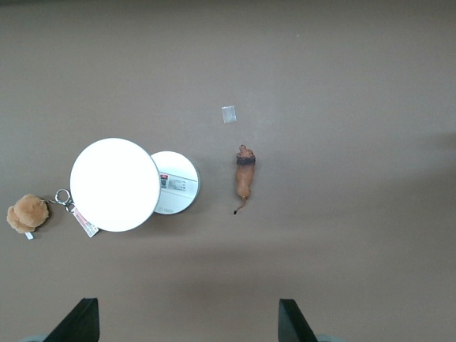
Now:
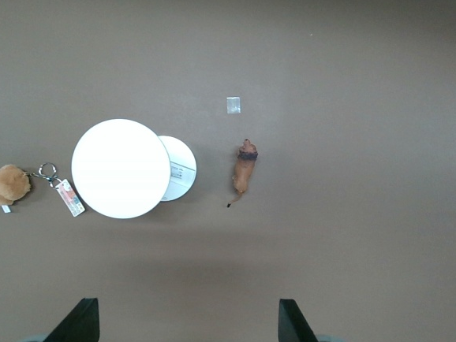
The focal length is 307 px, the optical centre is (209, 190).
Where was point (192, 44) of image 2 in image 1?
[183, 62]
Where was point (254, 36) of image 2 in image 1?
[241, 46]
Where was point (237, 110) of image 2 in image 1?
[233, 118]
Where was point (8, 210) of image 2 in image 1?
[31, 237]
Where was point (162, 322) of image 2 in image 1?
[183, 335]
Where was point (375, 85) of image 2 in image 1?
[370, 75]
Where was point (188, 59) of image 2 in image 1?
[181, 76]
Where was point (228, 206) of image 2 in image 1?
[234, 213]
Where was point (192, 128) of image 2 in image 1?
[191, 141]
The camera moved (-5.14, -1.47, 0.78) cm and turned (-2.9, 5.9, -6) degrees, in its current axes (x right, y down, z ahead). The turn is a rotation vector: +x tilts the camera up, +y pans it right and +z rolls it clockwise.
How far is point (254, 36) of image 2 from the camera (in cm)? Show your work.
Match in image 1: (241, 46)
Lens distortion: small
Corrected for the turn = (241, 46) rotated by (2.9, -5.9, 6) degrees = (226, 30)
Disparity in x = 226 - 254 = -28 px
Pixels from centre = 226 - 209 = 17 px
Depth = (focal length × move right - pixels from centre × move ahead) / disparity = (307 × (-5.14) - 17 × 0.78) / (-28) = (-1577.98 - 13.26) / (-28) = -1591.24 / (-28) = 56.8 cm
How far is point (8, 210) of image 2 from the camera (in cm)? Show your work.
Match in image 1: (31, 237)
Lens distortion: small
Corrected for the turn = (31, 237) rotated by (2.9, -5.9, 6) degrees = (-16, 202)
Disparity in x = -16 - 8 = -24 px
Pixels from centre = -16 - 209 = -225 px
Depth = (focal length × move right - pixels from centre × move ahead) / disparity = (307 × (-5.14) - (-225) × 0.78) / (-24) = (-1577.98 - (-175.5)) / (-24) = -1402.48 / (-24) = 58.4 cm
